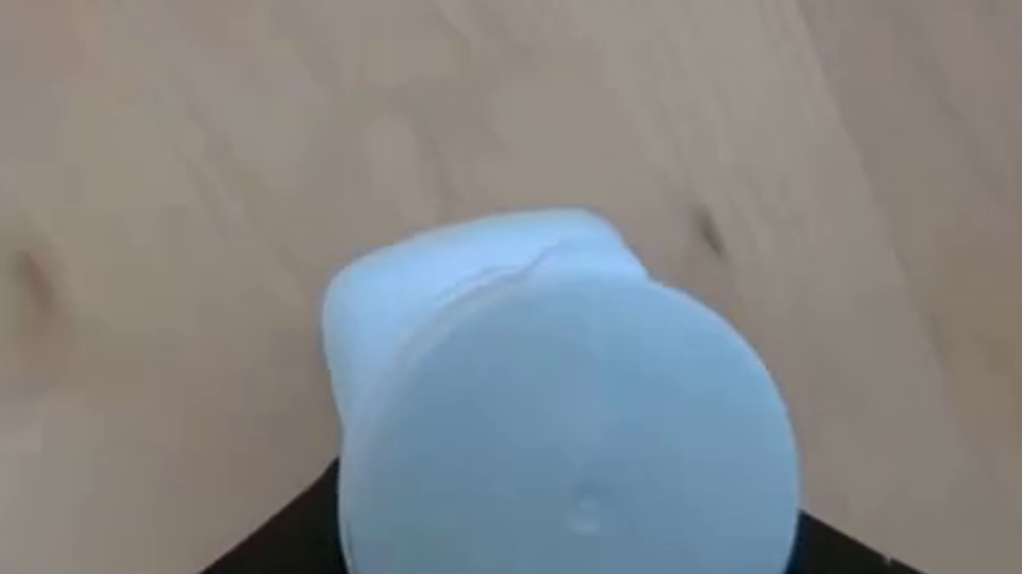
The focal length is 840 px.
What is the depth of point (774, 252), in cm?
16.3
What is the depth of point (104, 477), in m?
0.158
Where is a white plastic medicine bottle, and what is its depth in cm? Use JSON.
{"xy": [562, 502], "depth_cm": 7.1}
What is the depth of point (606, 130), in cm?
16.4
